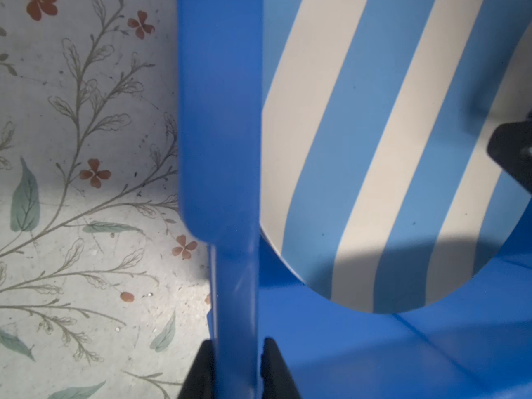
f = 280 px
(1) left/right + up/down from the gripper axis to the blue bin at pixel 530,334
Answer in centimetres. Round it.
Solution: Go 15 centimetres right and 3 centimetres down.
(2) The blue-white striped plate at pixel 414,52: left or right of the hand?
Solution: Right for the blue-white striped plate at pixel 414,52.
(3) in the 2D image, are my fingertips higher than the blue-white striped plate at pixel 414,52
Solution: No.
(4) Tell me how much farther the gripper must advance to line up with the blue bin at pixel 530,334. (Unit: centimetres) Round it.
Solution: Roughly 3 centimetres.
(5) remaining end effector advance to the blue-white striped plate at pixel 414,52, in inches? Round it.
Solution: About 3 inches.
